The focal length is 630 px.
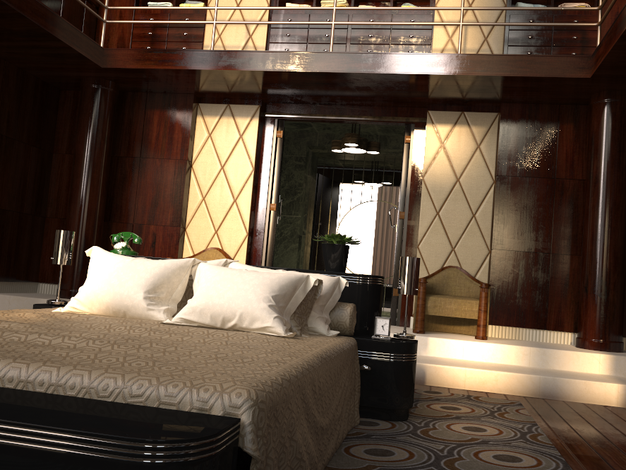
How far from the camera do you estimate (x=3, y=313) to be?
235 centimetres

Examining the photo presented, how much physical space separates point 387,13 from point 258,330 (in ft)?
13.2

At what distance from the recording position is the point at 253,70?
16.1 feet

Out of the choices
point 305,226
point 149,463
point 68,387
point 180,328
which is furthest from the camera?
point 305,226

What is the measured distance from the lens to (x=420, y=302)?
475 cm

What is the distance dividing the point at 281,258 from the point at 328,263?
3.93m

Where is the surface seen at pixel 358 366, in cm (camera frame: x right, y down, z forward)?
(20, 58, 278)

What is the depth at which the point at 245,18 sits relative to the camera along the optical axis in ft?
18.9

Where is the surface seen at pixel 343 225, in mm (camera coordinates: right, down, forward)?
(358, -108, 7374)

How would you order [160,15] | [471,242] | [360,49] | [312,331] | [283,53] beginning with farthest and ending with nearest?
[160,15] → [360,49] → [471,242] → [283,53] → [312,331]

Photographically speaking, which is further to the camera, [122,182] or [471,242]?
[122,182]

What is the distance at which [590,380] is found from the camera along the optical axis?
12.6 ft

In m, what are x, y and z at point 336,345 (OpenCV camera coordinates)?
(0.09, 0.41, 2.34)

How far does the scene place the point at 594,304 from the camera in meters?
4.56

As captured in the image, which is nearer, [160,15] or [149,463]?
[149,463]

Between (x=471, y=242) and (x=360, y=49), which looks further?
(x=360, y=49)

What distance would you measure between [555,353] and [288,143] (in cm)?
401

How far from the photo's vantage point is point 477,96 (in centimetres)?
506

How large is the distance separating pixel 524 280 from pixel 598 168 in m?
1.03

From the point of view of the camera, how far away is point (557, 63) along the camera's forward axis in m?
4.48

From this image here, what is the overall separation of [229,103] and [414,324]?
264 cm

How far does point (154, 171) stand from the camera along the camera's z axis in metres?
5.71

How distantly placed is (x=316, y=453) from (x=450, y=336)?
3001mm
